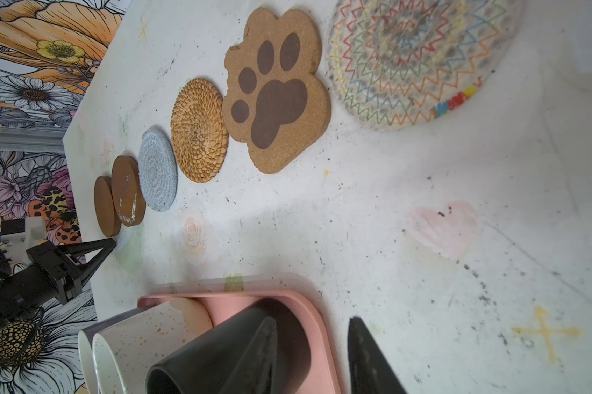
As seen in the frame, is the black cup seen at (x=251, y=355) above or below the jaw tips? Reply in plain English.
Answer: In the frame, the black cup seen at (x=251, y=355) is below the jaw tips.
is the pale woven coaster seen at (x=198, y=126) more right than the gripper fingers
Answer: no
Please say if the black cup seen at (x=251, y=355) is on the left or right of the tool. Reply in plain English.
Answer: The black cup seen at (x=251, y=355)? left.
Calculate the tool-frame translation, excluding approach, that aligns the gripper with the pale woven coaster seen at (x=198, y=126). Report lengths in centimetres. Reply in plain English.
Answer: Move the gripper 12.4 cm to the left and 3.4 cm up.
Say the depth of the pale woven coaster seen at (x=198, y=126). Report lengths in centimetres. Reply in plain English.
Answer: It's about 26.5 cm away.
